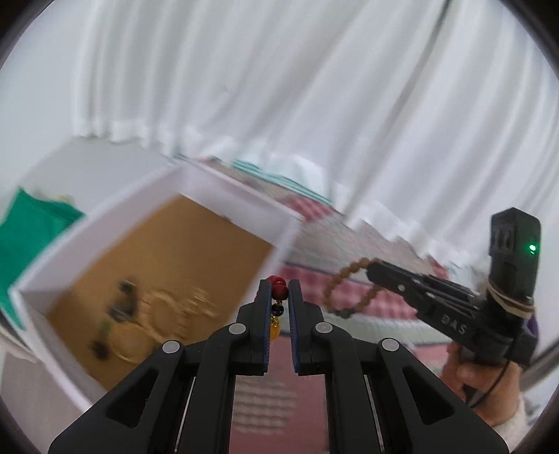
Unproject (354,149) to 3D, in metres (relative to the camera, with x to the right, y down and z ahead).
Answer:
(0.221, -0.235, 0.561)

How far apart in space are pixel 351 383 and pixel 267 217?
1.340 ft

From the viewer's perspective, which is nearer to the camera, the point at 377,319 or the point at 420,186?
the point at 377,319

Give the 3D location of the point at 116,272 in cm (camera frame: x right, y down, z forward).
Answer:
(-29.0, 7.4, 30.4)

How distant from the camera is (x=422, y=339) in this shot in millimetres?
413

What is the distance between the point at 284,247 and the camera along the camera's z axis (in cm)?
35.9

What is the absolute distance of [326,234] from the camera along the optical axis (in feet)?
1.90

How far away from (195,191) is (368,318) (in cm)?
49.5

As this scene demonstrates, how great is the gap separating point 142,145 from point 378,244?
34.27 inches

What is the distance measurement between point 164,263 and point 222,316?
0.477 feet

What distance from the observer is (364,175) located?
1.890 ft

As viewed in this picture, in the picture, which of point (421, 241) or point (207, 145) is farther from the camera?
point (421, 241)

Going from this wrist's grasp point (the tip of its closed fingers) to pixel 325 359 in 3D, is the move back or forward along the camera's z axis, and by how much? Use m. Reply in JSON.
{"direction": "back", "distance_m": 0.066}

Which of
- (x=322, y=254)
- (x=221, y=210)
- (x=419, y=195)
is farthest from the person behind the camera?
(x=419, y=195)

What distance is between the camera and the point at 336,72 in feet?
1.44

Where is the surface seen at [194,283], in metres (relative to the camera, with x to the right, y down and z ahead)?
(-0.148, 0.092, 0.354)

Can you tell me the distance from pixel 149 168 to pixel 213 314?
18.92 inches

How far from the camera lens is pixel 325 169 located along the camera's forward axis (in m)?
0.66

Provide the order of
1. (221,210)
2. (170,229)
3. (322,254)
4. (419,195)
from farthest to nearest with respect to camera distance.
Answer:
(419,195), (322,254), (221,210), (170,229)

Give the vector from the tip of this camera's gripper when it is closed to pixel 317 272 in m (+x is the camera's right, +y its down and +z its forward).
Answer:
(0.088, 0.058, 0.341)

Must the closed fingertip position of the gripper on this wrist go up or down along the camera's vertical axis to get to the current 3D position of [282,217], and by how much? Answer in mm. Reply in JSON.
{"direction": "up", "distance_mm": 63}

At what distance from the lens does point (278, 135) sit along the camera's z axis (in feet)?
1.92

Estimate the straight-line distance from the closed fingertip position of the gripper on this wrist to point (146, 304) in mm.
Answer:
272

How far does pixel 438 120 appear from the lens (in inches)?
17.13

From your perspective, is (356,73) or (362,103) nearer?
(356,73)

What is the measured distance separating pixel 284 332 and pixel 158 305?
221 millimetres

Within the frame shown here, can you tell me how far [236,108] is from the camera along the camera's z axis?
54.0 cm
